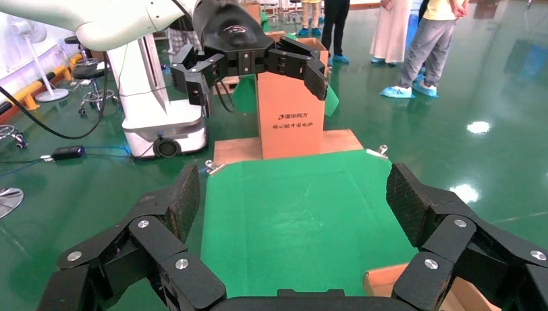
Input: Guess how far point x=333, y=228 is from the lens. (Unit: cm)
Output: ~75.7 centimeters.
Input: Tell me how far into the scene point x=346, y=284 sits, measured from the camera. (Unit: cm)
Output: ~62.5 centimeters.
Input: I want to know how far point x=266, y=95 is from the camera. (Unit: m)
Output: ~1.715 meters.
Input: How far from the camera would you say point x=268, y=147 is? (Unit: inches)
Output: ~75.6 inches.
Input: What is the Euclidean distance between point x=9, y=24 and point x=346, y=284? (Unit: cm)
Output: ~436.9 centimeters.
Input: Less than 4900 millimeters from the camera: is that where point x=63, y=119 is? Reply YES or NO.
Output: YES.
